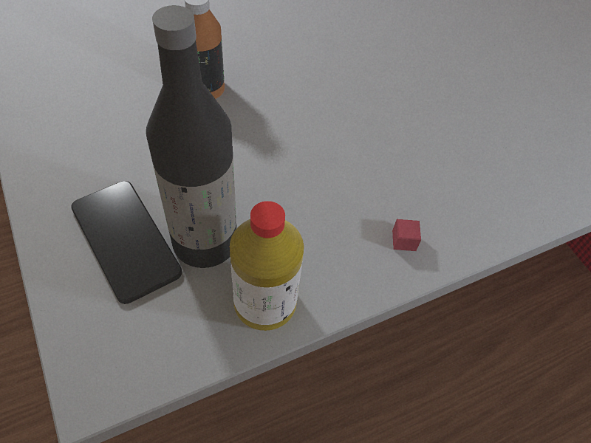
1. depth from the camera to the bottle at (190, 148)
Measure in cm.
46.9
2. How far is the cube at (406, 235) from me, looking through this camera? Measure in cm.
63.7
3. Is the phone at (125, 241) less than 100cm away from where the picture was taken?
Yes
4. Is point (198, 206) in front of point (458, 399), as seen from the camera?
Yes
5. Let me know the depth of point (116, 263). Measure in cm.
61.5
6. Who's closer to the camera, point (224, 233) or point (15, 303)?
point (224, 233)
